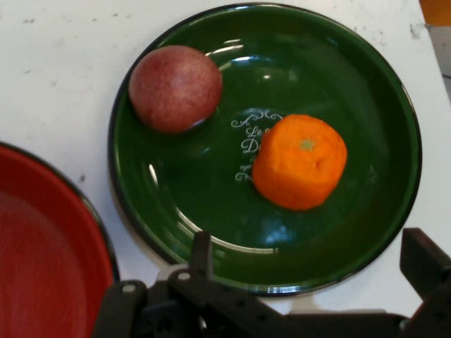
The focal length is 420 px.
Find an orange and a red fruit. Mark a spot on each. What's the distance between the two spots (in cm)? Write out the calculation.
Orange: at (300, 162), depth ≈ 28.3 cm
Red fruit: at (174, 89), depth ≈ 28.6 cm
Gap across the image ≈ 9.7 cm
Depth gap = 28.6 − 28.3 = 0.3 cm
Distance = √(gap across the image² + depth gap²) = √(9.7² + 0.3²) = 9.7 cm
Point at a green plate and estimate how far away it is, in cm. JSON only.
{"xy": [352, 70], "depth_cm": 34.9}
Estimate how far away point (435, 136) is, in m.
0.349
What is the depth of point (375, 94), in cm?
34.2
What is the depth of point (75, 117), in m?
0.339
